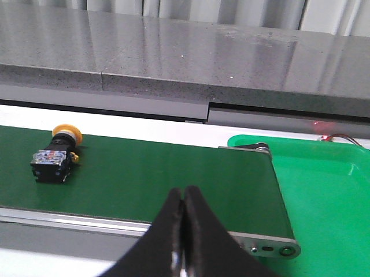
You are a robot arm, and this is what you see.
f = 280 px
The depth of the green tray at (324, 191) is 461 mm.
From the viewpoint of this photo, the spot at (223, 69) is 644 mm away.
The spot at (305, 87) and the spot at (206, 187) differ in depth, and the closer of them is the spot at (206, 187).
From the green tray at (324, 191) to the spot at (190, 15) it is 840 mm.
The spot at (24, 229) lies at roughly 338 mm from the camera.
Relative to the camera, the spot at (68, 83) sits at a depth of 579 mm.
